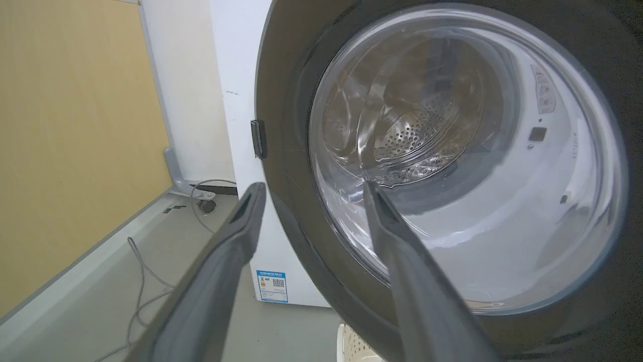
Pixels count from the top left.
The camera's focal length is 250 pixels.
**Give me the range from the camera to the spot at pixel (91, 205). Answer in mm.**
733

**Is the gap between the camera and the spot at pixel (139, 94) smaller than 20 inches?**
No.

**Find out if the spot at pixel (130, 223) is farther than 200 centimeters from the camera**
No.

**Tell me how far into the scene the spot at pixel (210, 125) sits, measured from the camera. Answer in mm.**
1004

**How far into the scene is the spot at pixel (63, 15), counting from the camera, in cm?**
59.6

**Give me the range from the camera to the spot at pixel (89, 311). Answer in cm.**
63.6

